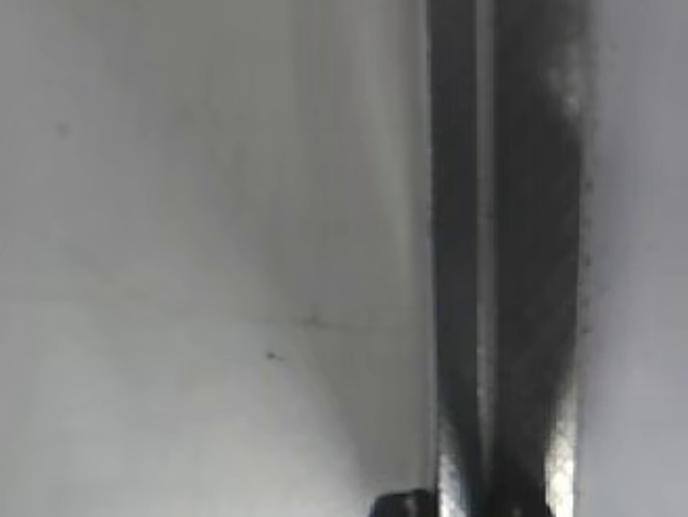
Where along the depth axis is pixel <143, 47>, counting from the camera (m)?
Depth: 0.107 metres.
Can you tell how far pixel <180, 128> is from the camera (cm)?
Estimated at 10.9 centimetres.
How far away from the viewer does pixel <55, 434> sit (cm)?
Roughly 12.2 centimetres.
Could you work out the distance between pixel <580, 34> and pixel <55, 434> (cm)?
I get 7.4 centimetres.
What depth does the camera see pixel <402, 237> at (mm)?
The camera is 113 millimetres from pixel <402, 237>.
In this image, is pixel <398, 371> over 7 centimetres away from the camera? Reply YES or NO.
YES.
